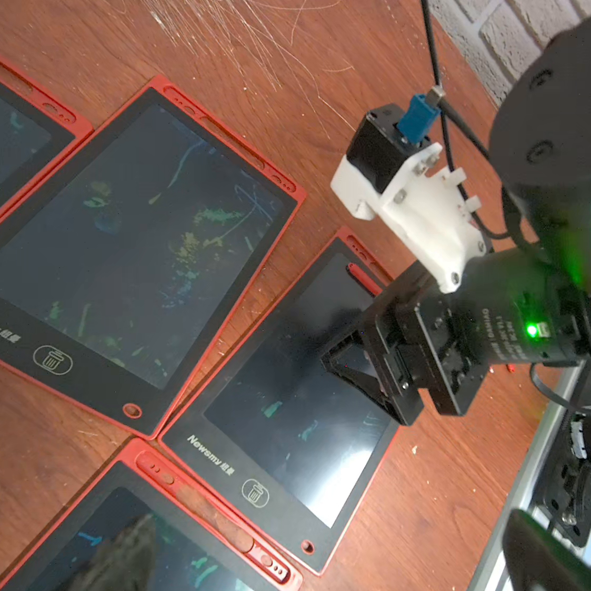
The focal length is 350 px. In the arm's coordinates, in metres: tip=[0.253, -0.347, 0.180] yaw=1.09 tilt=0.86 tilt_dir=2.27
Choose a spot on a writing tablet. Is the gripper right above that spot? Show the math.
Writing tablet: at (279, 436)
Spot straight below the gripper: (236, 473)
Error right in the picture ≈ 0.028 m
Error up in the picture ≈ 0.022 m
Picture right, in the arm's axes = (cos(yaw), sin(yaw)) = (cos(1.09), sin(1.09)) = (0.462, 0.887)
Picture up, in the arm's axes = (-sin(yaw), cos(yaw)) = (-0.887, 0.462)
Move = error right * picture right + error up * picture up = 0.028 * (0.462, 0.887) + 0.022 * (-0.887, 0.462) = (-0.007, 0.035) m
Target = tip + move = (0.253, -0.347) + (-0.007, 0.035) = (0.246, -0.312) m
Length of the move = sqrt((-0.007)^2 + 0.035^2) = 0.036 m
Lined up (within 0.02 m)? 0.036 >= 0.02, so no
